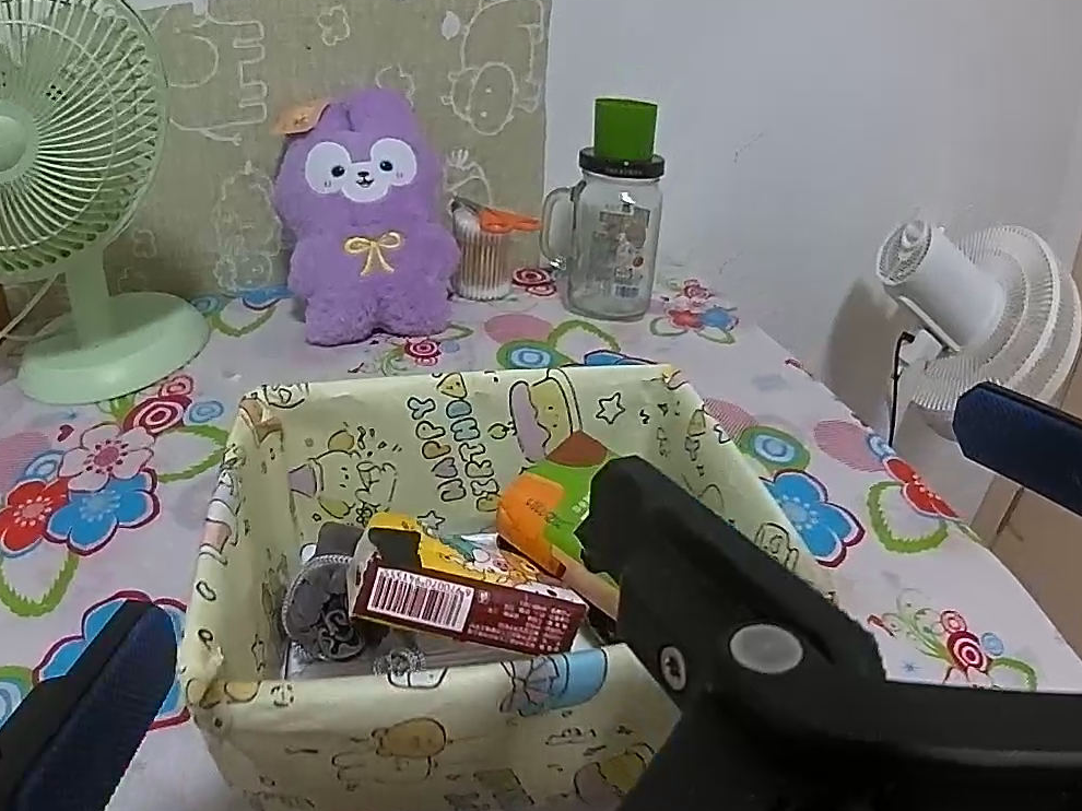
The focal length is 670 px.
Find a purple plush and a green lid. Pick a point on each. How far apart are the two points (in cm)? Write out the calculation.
Purple plush: pixel (362, 186), depth: about 50.4 cm
Green lid: pixel (622, 122), depth: about 48.5 cm
Offset across the image: about 21.2 cm
Depth offset = 50.4 - 48.5 = 1.9 cm
Straight-line distance = sqrt(offset across the image^2 + depth offset^2) = sqrt(21.2^2 + 1.9^2) = 21.3 cm
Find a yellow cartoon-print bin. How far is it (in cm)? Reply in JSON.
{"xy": [483, 739], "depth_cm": 17.1}
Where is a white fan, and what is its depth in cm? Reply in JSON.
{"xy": [999, 305], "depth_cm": 58.3}
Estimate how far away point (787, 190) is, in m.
0.686
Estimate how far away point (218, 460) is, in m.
0.400
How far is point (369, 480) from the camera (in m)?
0.301
